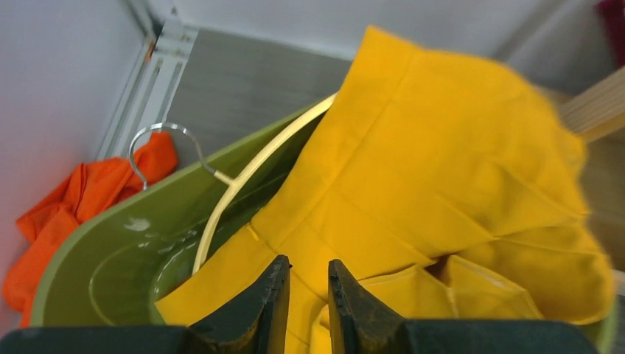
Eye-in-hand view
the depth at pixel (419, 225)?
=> 27.9 cm.
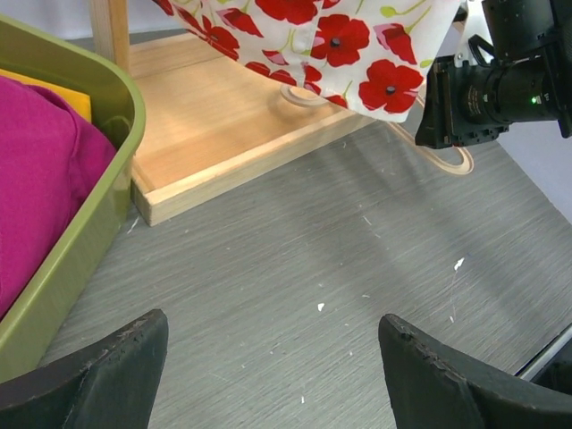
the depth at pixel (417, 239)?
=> 53.0 cm.
